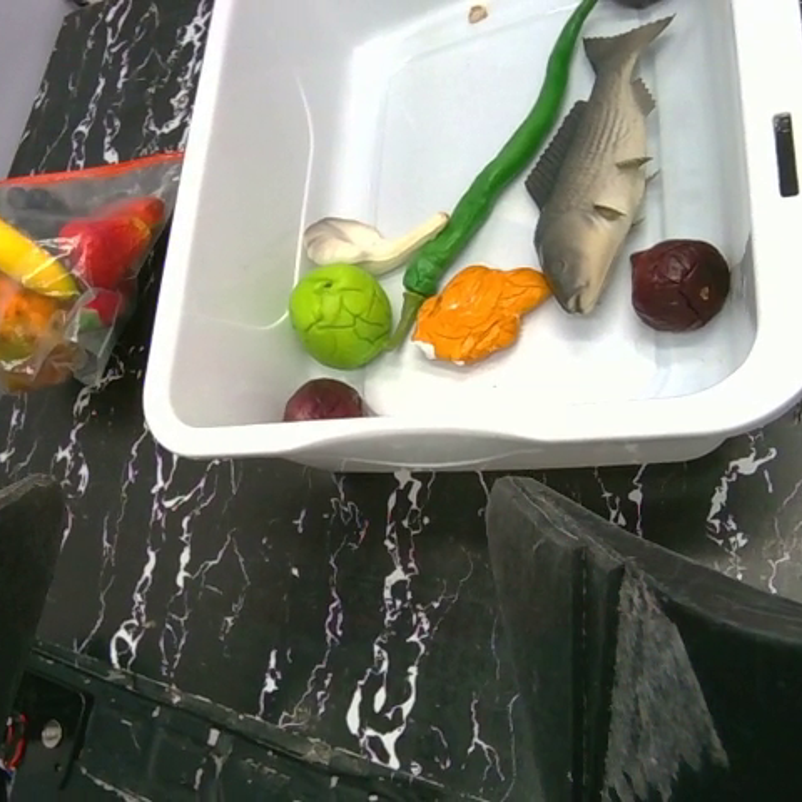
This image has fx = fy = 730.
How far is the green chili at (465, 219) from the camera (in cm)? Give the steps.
Physical size ≈ 22.4 cm
Edges: (392, 333), (572, 56)
Size in the image = √((572 − 392)² + (333 − 56)²) = 330 px
Depth = focal length × physical size / size in the image = 730 × 22.4 / 330 = 49.6 cm
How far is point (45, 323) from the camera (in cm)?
57.1
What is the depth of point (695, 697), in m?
0.07
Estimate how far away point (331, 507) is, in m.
0.49
